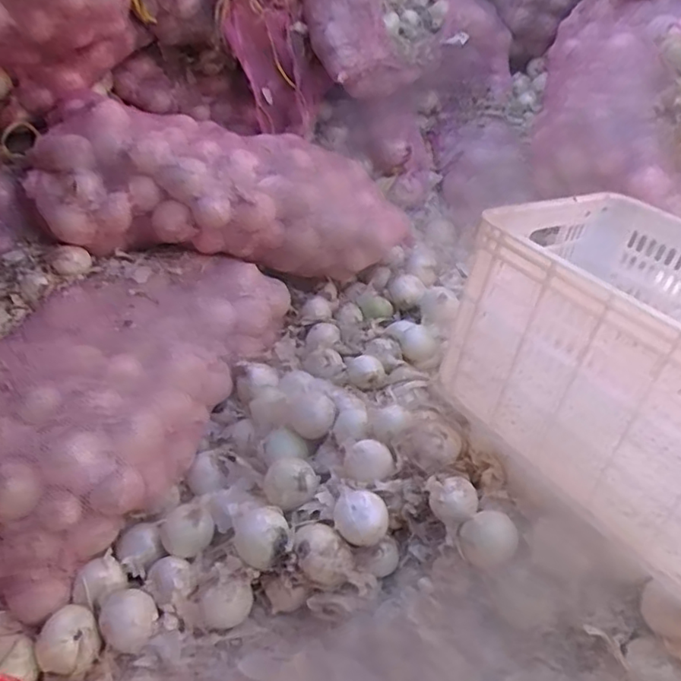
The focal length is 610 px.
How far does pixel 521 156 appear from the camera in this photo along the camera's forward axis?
1.56m

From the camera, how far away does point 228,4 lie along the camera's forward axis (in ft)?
4.30

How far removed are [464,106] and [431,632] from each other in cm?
138.7

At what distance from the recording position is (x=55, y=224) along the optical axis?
3.667 ft

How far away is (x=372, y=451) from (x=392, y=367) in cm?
28.9

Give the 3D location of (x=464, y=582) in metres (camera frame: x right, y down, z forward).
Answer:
(0.173, 0.338, 0.846)

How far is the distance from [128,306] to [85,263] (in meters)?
0.12

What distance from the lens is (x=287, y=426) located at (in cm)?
101.0

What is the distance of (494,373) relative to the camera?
2.770 feet

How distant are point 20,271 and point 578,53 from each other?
1.39m

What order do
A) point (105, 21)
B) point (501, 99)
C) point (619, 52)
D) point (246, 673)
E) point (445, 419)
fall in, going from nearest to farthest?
point (246, 673)
point (445, 419)
point (105, 21)
point (619, 52)
point (501, 99)

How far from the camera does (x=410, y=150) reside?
1589 millimetres

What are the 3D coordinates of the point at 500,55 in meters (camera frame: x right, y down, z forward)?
(0.439, -0.780, 1.661)

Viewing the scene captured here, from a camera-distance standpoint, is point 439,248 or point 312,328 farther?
point 439,248

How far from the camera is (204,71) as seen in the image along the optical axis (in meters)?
1.60

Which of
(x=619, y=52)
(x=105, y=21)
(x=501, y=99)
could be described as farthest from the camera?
(x=501, y=99)

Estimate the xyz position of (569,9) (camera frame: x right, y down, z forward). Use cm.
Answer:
(63.0, -91.0, 166.6)

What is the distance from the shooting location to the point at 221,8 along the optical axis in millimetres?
1304

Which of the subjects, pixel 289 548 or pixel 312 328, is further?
pixel 312 328

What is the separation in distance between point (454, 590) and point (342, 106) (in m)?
1.28

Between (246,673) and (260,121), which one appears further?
(260,121)

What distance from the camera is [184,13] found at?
138.1 cm

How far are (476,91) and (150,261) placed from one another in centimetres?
106.0
